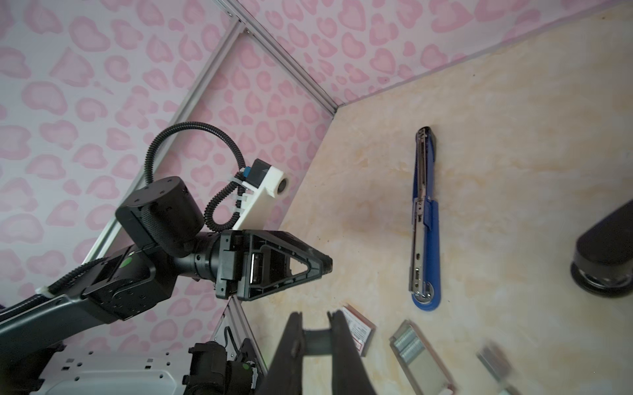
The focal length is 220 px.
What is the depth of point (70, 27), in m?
0.511
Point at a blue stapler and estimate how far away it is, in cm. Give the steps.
Location: (424, 232)
Edge pixels: (420, 128), (425, 310)
Apparent size = √((425 − 420)² + (310 − 128)²) = 182 px
Real size ≈ 28.4 cm
Distance from the camera = focal length × real size / apparent size = 220 × 28.4 / 182 = 34.3 cm
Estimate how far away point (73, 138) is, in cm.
53.8
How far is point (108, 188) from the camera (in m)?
0.583
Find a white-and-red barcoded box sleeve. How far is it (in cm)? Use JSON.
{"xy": [359, 328], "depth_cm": 34.3}
